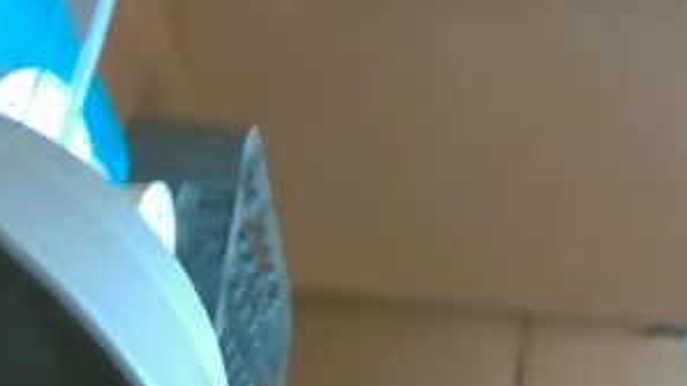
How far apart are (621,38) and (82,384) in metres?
0.672

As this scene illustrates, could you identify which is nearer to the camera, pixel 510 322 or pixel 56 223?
pixel 56 223

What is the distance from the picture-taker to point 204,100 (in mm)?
819

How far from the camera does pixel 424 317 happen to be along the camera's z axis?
1314mm

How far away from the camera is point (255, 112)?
0.829m

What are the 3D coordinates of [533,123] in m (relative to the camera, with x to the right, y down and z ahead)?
(0.189, -0.069, 0.814)

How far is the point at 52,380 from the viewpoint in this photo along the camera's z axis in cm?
11.8

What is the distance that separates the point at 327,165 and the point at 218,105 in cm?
15.7

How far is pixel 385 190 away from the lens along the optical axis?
94.1cm

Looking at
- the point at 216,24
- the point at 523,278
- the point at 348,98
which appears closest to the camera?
the point at 216,24

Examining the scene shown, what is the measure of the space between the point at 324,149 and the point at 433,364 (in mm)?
552

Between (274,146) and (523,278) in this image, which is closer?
(274,146)

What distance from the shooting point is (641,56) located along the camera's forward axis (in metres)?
0.724

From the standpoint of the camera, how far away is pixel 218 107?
2.707 feet

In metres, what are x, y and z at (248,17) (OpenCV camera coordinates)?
(-0.090, -0.162, 0.708)

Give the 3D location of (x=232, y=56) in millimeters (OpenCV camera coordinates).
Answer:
(-112, -135, 755)

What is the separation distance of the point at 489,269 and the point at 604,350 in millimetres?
340

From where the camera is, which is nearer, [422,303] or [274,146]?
[274,146]

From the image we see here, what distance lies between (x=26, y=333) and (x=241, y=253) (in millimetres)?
715

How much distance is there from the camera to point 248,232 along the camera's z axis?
2.654ft

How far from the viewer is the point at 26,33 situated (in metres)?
0.417

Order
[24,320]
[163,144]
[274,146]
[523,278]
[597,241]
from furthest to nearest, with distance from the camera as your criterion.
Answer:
[523,278] > [597,241] > [274,146] > [163,144] > [24,320]

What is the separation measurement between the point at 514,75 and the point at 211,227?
1.113 ft
